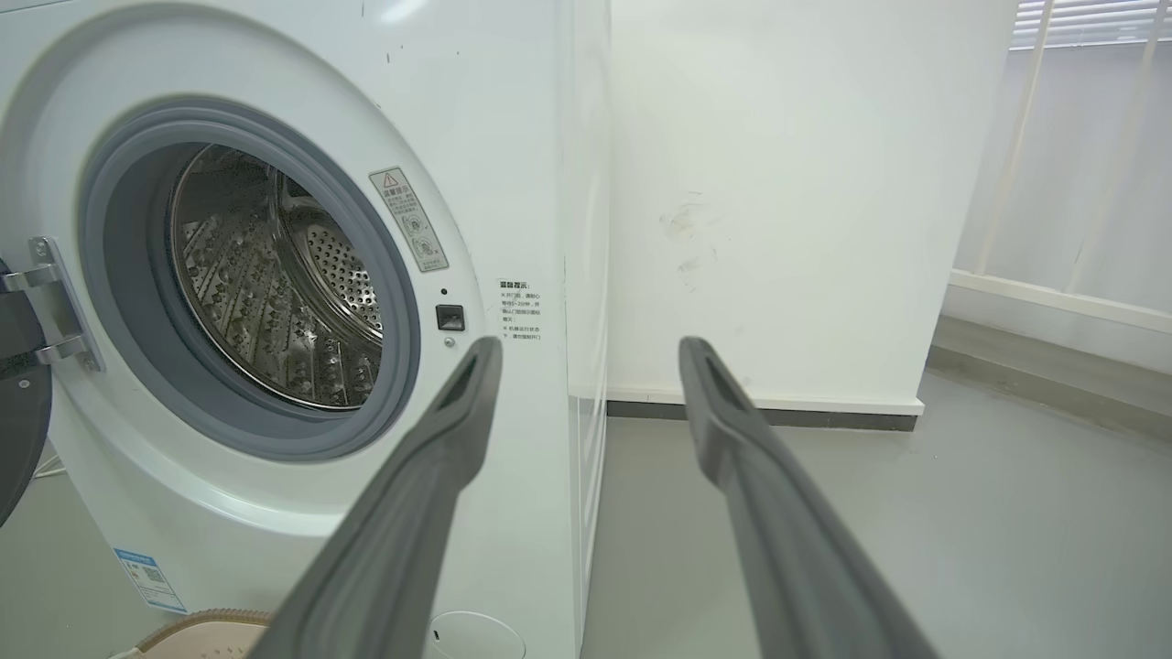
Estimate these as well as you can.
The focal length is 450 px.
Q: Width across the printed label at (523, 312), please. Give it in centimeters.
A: 3.4 centimeters
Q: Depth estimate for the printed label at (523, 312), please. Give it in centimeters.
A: 34.4 centimeters
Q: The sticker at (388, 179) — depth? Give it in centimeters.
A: 33.7 centimeters
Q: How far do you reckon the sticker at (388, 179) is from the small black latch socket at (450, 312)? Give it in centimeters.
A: 11.1 centimeters
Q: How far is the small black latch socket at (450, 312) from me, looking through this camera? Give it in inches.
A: 14.7 inches
